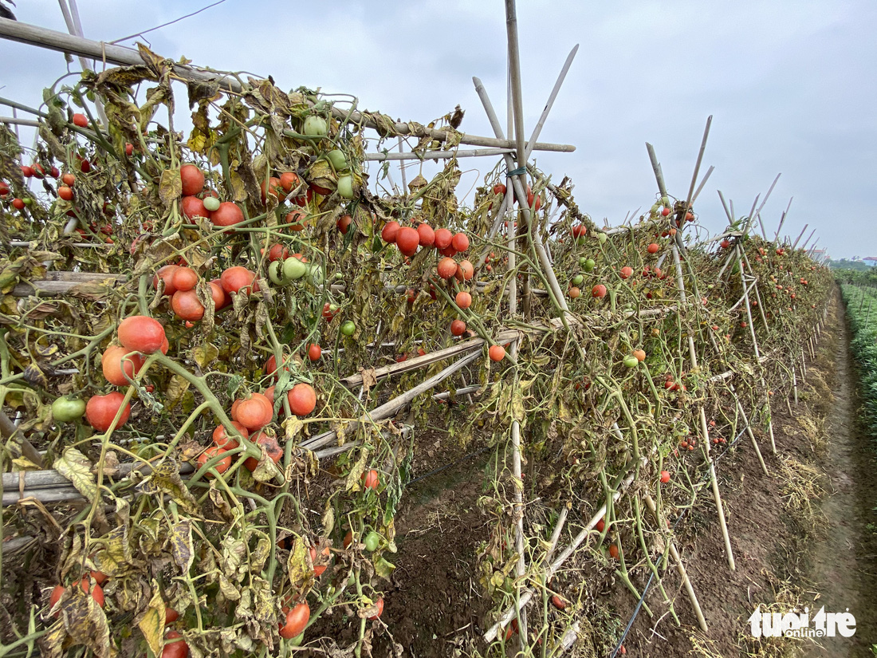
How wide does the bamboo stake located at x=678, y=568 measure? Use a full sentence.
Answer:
A grasp on the bamboo stake located at x=678, y=568 requires a jaw opening of about 3 cm.
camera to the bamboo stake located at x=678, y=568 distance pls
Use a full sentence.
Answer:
The bamboo stake located at x=678, y=568 is at a depth of 187 cm.
